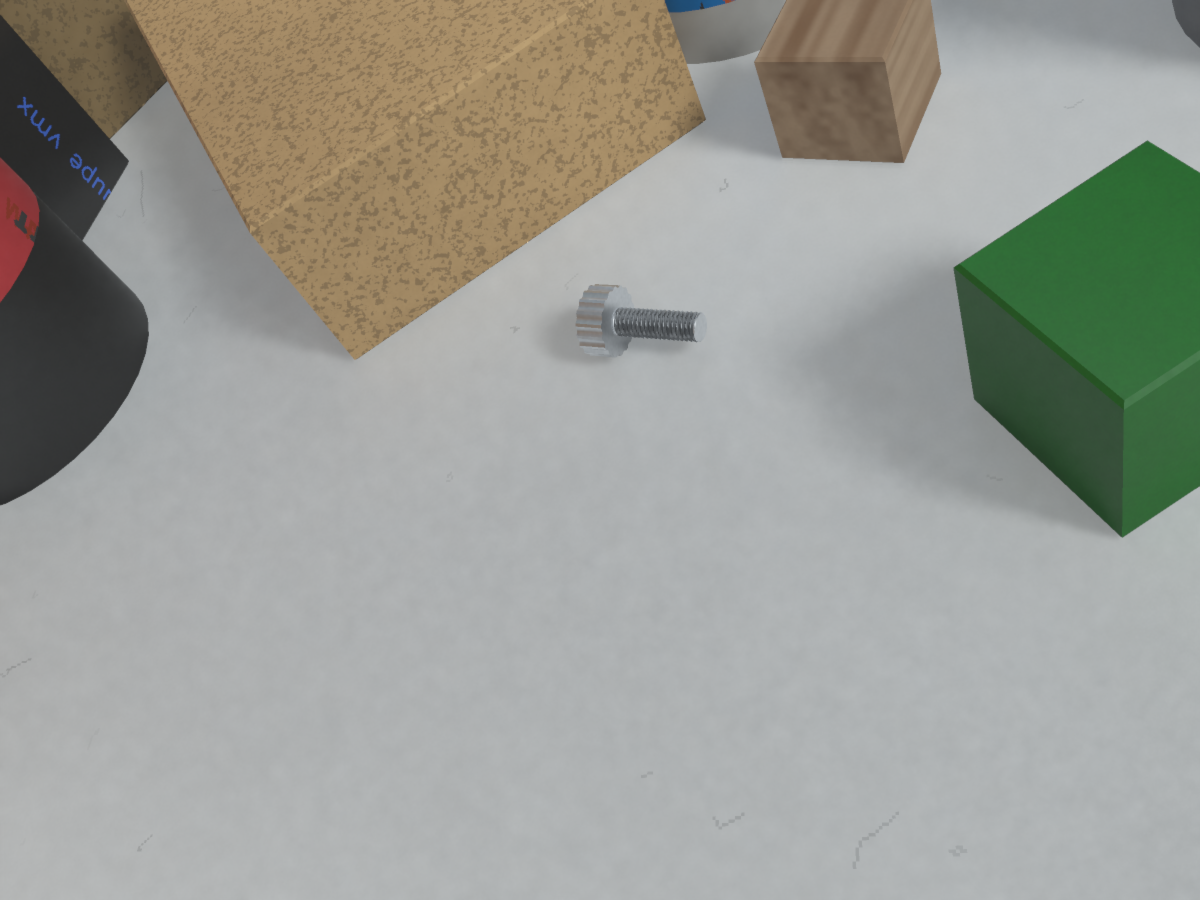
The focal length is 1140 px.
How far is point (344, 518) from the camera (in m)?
0.235
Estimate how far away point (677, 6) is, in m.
0.267
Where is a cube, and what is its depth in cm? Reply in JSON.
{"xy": [1098, 335], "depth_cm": 15.6}
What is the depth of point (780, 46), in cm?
22.8
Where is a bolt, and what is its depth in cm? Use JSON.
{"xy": [622, 322], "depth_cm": 22.6}
